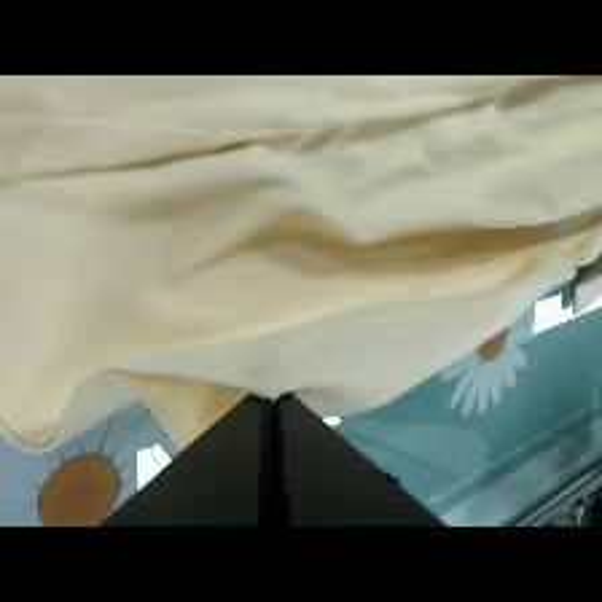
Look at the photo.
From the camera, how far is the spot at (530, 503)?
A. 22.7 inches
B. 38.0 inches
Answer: A. 22.7 inches
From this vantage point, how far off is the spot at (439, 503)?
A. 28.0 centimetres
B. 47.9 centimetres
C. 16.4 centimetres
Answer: B. 47.9 centimetres
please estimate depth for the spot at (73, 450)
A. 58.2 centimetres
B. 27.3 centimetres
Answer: B. 27.3 centimetres
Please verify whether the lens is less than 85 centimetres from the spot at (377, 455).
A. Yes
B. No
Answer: A. Yes
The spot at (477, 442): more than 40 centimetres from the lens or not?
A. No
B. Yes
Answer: B. Yes
